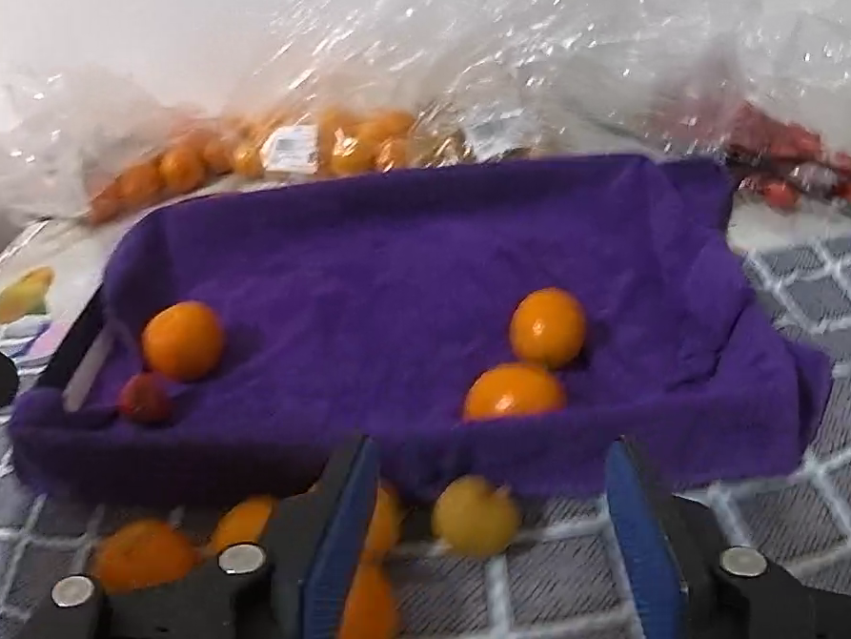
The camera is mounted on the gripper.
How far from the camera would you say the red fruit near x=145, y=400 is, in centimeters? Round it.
It's roughly 22 centimeters from the lens.
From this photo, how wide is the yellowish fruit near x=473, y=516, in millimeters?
Roughly 27 millimeters.
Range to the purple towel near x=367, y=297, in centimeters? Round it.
The purple towel near x=367, y=297 sits about 30 centimeters away.
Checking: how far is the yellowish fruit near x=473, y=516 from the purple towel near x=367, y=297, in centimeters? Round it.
Just about 15 centimeters.
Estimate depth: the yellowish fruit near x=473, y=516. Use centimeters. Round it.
18 centimeters from the camera.
